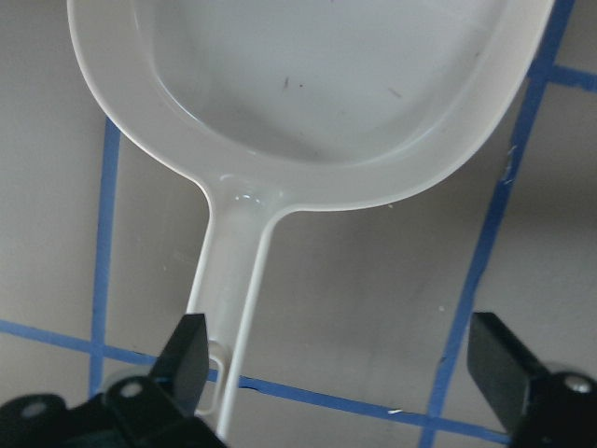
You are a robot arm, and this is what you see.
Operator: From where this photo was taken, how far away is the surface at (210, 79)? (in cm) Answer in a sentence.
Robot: The distance from the camera to the surface at (210, 79) is 26 cm.
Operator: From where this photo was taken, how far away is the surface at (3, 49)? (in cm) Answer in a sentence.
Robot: The distance from the camera to the surface at (3, 49) is 26 cm.
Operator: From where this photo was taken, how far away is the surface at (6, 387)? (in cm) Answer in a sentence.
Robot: The distance from the camera to the surface at (6, 387) is 32 cm.
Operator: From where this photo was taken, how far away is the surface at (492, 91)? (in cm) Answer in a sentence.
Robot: The distance from the camera to the surface at (492, 91) is 23 cm.
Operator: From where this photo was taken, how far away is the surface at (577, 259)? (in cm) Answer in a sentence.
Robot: The distance from the camera to the surface at (577, 259) is 28 cm.
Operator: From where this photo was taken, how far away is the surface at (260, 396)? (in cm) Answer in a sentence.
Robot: The distance from the camera to the surface at (260, 396) is 32 cm.
